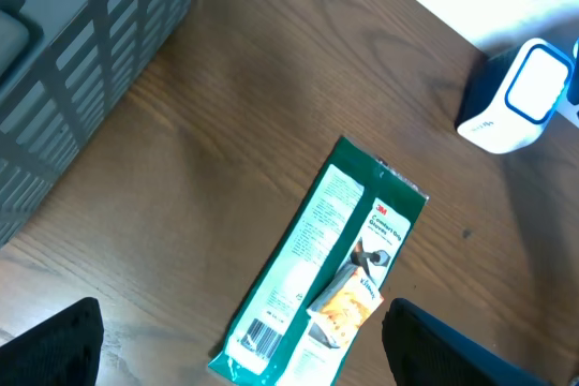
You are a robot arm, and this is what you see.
Would shifting the barcode a little to the left in the picture bring it closer to the package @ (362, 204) there?

no

If the arm swaps the places of the package and the barcode, which way does the package travel in the image, right or left?

left

